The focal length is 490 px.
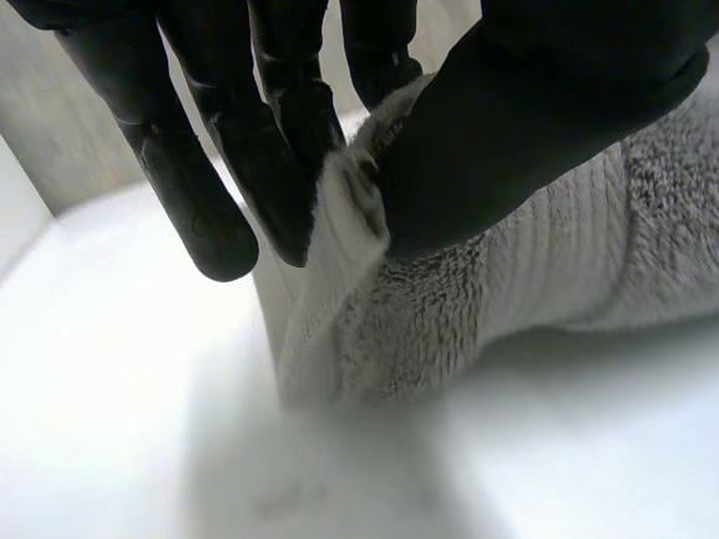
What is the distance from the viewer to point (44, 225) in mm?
585

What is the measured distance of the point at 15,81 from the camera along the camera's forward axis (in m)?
0.567

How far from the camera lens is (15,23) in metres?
0.547

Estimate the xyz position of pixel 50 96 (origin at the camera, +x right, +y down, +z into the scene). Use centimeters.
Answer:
(-36.9, -20.7, 57.9)

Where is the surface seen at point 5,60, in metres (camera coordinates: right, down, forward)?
(-0.406, -0.241, 0.557)

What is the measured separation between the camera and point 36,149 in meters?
0.597

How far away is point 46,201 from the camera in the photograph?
2.029 feet

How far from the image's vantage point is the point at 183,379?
0.291m

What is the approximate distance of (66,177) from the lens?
2.017 feet

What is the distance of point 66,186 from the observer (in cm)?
61.9

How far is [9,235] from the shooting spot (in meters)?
0.513

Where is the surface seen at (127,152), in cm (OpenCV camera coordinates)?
(-29.5, -14.9, 61.9)
